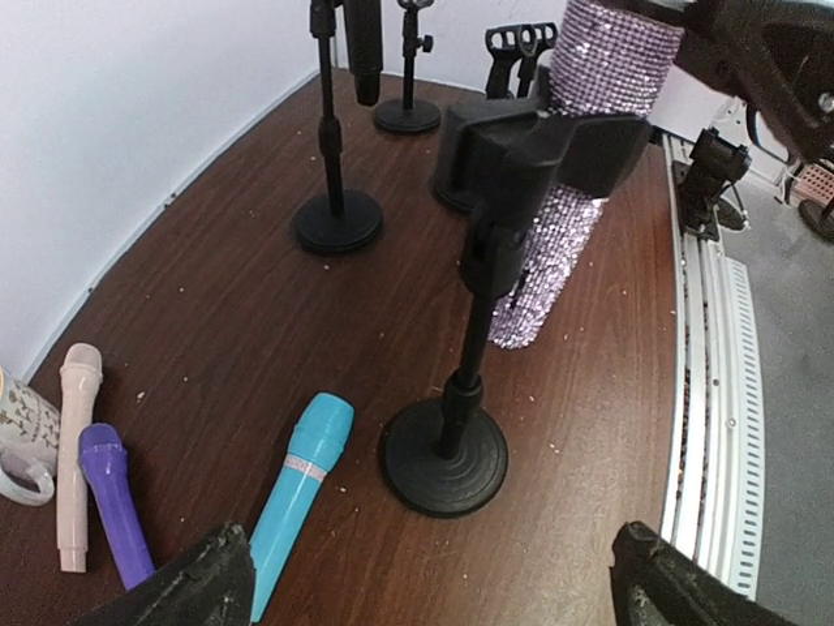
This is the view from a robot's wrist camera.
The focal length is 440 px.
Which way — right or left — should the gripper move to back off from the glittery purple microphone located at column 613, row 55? left
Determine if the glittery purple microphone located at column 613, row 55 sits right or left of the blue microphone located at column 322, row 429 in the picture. right
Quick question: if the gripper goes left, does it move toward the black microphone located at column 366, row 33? yes
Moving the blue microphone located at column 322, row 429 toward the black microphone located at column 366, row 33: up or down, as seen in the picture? up
